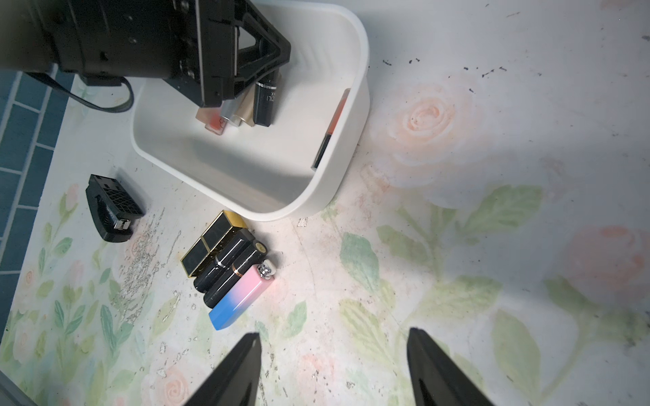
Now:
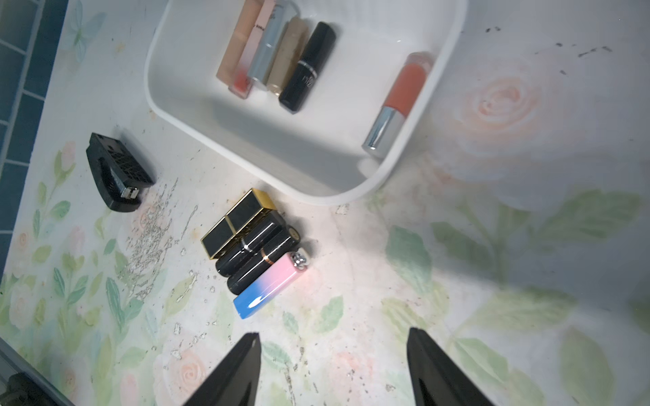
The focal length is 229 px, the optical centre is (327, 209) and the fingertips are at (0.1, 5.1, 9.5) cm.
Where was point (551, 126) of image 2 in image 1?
[466, 135]
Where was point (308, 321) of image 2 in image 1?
[276, 328]
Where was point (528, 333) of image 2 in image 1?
[464, 319]
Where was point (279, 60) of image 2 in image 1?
[245, 101]
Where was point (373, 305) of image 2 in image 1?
[332, 306]
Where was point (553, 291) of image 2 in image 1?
[481, 278]
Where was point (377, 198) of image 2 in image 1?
[331, 209]
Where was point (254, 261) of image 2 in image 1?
[226, 275]
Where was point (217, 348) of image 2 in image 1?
[197, 363]
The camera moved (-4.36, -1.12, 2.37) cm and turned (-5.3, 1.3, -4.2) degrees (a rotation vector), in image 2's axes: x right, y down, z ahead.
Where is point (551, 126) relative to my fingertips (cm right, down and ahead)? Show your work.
Match in image 1: (466, 135)
Lens distortion: small
Without the rotation = (466, 135) rotated by (5.3, -1.3, 4.2) degrees = (469, 123)
Disparity in x = 469 - 551 = -82 px
Pixels from centre = 469 - 327 = 142 px
Depth = (focal length · move right - pixels from centre · move ahead) / disparity = (229 · (-4.36) - 142 · 2.37) / (-82) = (-998.44 - 336.54) / (-82) = -1334.98 / (-82) = 16.3 cm
Right of the camera ≈ 15.9 cm
Down from the camera ≈ -5.6 cm
From the fingertips = (right, down, depth) - fingertips = (15.9, -5.6, 16.3) - (0.1, 5.1, 9.5) = (15.8, -10.7, 6.8) cm
Between the fingers? no
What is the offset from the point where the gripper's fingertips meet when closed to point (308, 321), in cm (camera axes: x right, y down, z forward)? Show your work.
Match in image 1: (276, 328)
Lens distortion: small
Without the rotation = (276, 328) rotated by (5.3, -1.3, 4.2) degrees = (265, 299)
Disparity in x = 265 - 308 = -43 px
Pixels from centre = 265 - 327 = -62 px
Depth = (focal length · move right - pixels from centre · move ahead) / disparity = (229 · (-4.36) - (-62) · 2.37) / (-43) = (-998.44 - (-146.94)) / (-43) = -851.5 / (-43) = 19.8 cm
Right of the camera ≈ -1.7 cm
Down from the camera ≈ 9.0 cm
From the fingertips = (right, down, depth) - fingertips = (-1.7, 9.0, 19.8) - (0.1, 5.1, 9.5) = (-1.8, 3.9, 10.3) cm
Between the fingers? no
